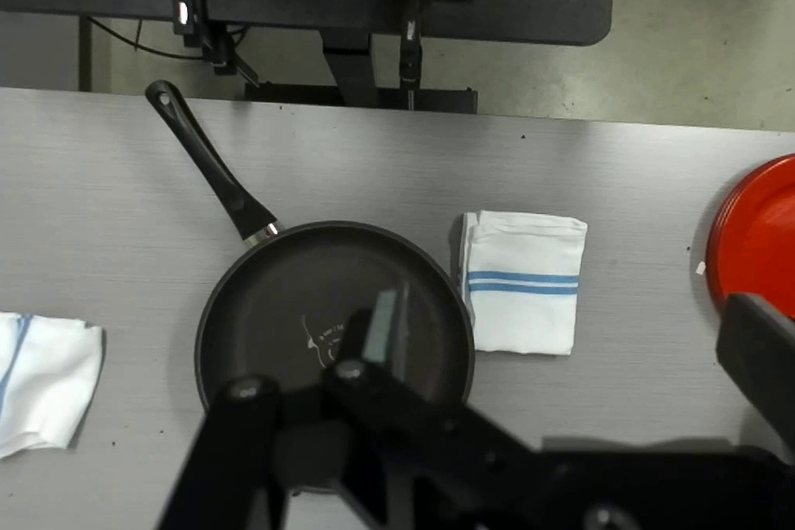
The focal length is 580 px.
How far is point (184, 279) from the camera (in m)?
0.682
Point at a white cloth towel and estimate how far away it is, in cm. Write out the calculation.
Position in the image: (30, 354)
Endpoints: (25, 448), (32, 316)
Span in pixels = √((32 - 25)² + (448 - 316)²) = 132 px
True span ≈ 13.7 cm
Distance = focal length × true span / span in pixels = 580 × 13.7 / 132 = 60.2 cm
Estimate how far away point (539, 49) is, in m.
1.558
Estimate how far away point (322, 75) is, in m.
1.515
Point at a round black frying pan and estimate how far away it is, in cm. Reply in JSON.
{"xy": [313, 271], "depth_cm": 66.7}
